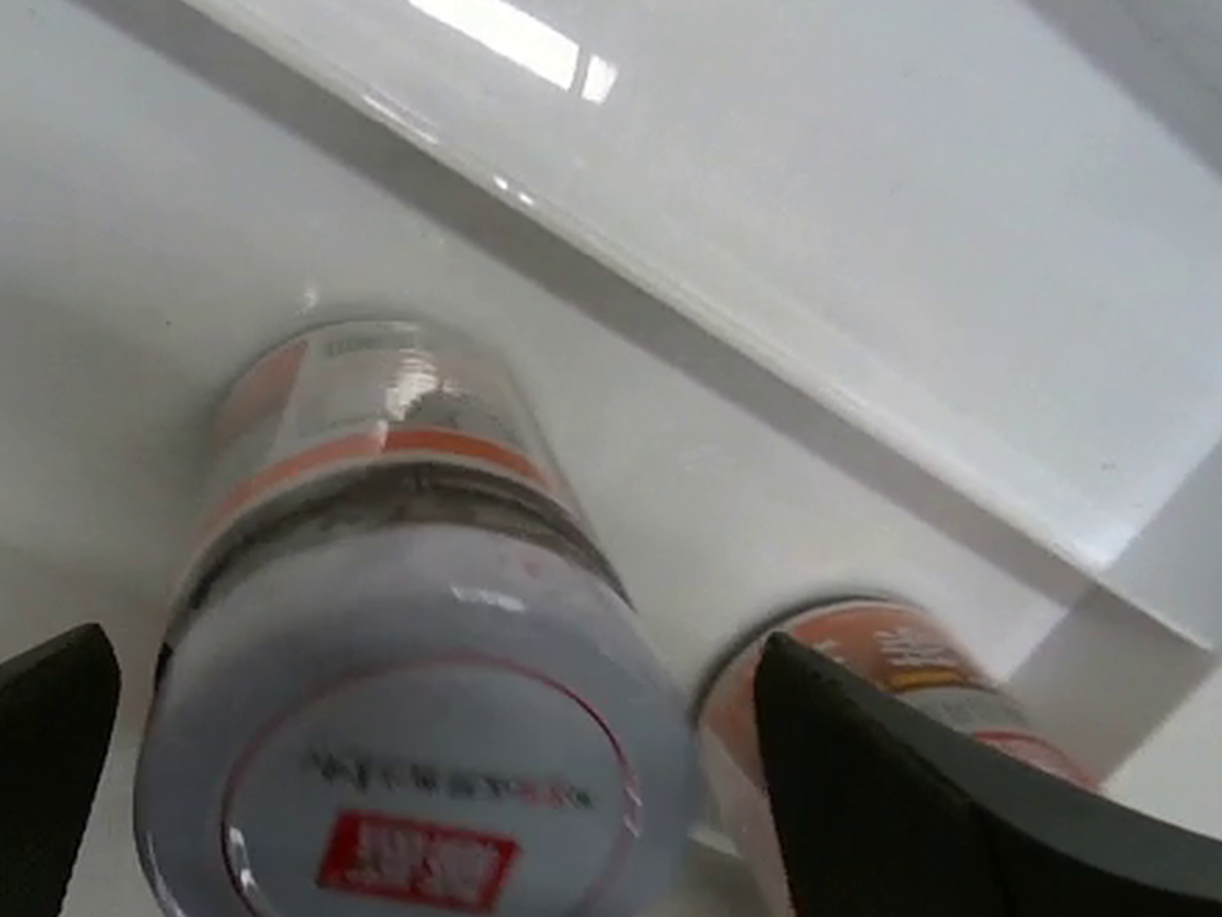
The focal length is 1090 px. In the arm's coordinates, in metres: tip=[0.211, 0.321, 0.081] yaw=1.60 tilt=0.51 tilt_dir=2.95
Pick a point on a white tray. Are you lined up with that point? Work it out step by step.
White tray: pixel (860, 300)
Going straight down, the gripper lands at: (431, 658)
Gap right in the picture ≈ 0.083 m
Gap up in the picture ≈ 0.037 m
Picture right, in the arm's axes = (cos(yaw), sin(yaw)) = (cos(1.60), sin(1.60)) = (-0.029, 1.000)
Picture up, in the arm's axes = (-sin(yaw), cos(yaw)) = (-1.000, -0.029)
Move = gap right × picture right + gap up × picture up = 0.083 × (-0.029, 1.000) + 0.037 × (-1.000, -0.029) = (-0.039, 0.082) m
Target = tip + move = (0.211, 0.321) + (-0.039, 0.082) = (0.172, 0.403) m
Distance to move = √((-0.039)² + 0.082²) = 0.091 m
Lined up (within 0.02 m)? 0.091 ≥ 0.02, so no
